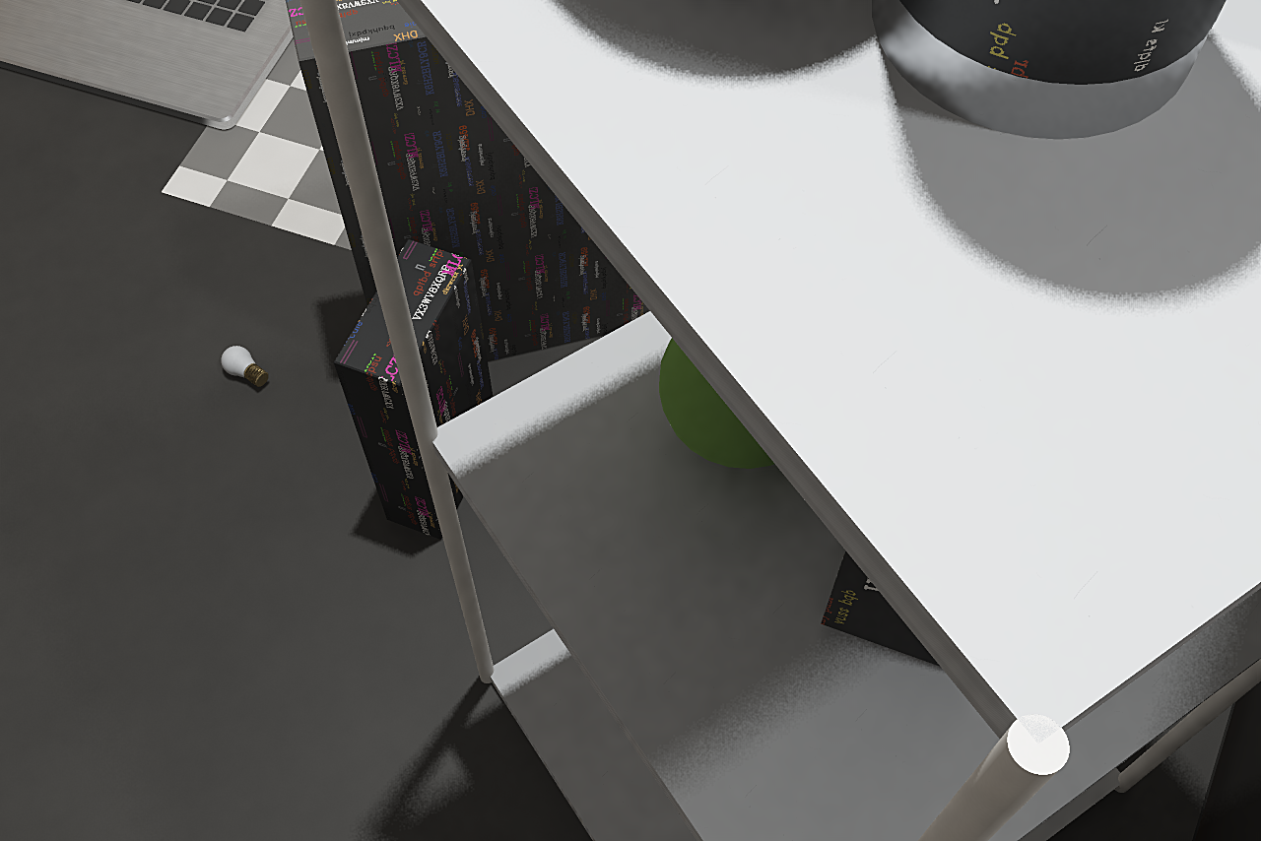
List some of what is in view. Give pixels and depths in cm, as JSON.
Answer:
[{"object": "bulb", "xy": [243, 365], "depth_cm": 90.9}]

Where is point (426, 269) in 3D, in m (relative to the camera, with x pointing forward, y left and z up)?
(0.737, 0.112, 0.083)

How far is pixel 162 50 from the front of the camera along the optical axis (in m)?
1.061

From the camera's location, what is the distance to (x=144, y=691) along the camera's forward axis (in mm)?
811

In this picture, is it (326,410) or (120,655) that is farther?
(326,410)

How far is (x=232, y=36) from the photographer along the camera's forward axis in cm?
106.9

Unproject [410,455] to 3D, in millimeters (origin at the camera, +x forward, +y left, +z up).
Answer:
(769, 126, -20)

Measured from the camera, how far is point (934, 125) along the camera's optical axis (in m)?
0.267

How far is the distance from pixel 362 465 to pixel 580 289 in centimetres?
18.5

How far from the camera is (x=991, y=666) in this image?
21.0 cm

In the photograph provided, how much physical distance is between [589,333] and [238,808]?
1.249 feet

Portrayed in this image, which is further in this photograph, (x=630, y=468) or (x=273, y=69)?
(x=273, y=69)

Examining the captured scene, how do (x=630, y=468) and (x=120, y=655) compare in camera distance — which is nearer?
(x=630, y=468)

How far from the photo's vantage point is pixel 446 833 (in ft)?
2.525

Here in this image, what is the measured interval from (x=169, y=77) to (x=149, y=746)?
530 millimetres

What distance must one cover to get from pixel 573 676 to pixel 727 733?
12.57 inches

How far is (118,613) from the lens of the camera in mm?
836

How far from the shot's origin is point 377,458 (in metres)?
0.791
